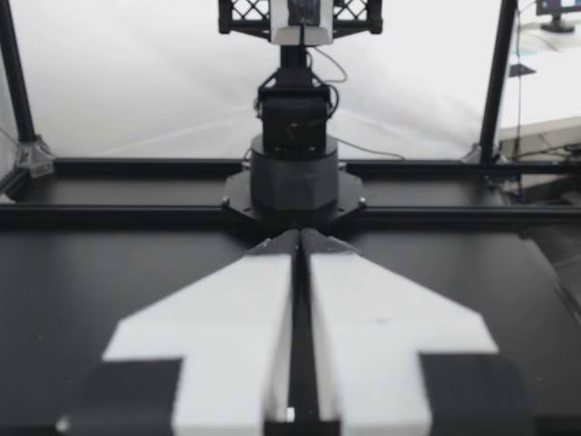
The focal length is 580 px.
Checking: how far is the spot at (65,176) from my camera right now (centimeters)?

91.2

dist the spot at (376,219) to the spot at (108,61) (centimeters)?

51.2

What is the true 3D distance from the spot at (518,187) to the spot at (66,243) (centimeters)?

65.6

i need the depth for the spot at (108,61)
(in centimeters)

93.9

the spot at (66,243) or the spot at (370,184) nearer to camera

spot at (66,243)

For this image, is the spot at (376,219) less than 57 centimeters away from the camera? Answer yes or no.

no

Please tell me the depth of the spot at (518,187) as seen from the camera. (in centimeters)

89.6

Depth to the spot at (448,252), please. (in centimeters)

71.5

